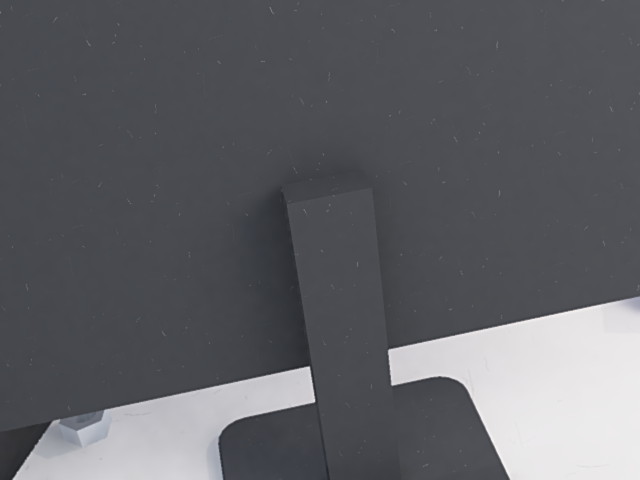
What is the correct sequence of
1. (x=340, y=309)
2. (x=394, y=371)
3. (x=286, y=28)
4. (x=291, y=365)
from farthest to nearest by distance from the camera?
(x=394, y=371), (x=291, y=365), (x=340, y=309), (x=286, y=28)

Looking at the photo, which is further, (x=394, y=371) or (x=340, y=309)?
(x=394, y=371)

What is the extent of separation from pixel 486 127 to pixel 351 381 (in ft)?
0.67

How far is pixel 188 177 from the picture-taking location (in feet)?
2.01

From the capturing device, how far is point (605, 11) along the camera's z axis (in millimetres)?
607

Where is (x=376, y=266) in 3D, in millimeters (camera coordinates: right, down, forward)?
(38, 18, 644)

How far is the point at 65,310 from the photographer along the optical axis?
64.9 cm

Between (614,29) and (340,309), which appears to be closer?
(614,29)

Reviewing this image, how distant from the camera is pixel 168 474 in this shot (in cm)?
81.0

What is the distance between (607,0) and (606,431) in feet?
1.20

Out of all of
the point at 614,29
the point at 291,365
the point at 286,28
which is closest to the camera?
the point at 286,28

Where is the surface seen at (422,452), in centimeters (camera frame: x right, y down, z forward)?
(8.3, 17.2, 78.4)

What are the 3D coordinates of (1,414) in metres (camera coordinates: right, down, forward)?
(-0.225, 0.123, 0.684)

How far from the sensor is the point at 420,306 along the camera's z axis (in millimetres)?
703

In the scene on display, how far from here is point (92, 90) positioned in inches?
22.53

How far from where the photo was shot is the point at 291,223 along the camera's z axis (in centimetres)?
61.4

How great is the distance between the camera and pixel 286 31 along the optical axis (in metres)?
0.57

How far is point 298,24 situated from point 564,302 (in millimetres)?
303

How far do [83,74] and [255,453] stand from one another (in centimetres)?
37.3

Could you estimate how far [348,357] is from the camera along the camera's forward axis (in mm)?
681

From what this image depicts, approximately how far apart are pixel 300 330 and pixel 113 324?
13.1 cm

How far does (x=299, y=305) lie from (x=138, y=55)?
0.21m
